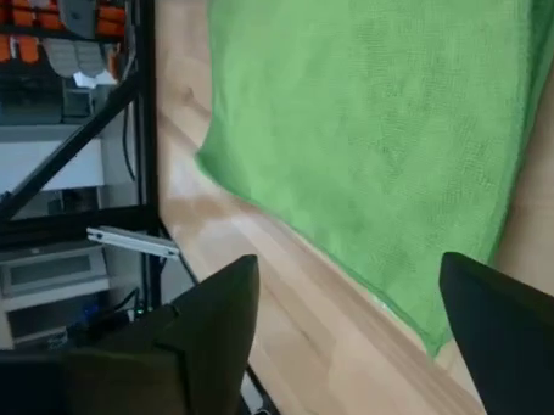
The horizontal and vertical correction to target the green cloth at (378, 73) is 2.5 centimeters right and 4.6 centimeters up.
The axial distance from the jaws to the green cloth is 12.2 centimeters.
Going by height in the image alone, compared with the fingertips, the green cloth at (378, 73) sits higher.
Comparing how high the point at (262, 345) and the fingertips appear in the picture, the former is lower.
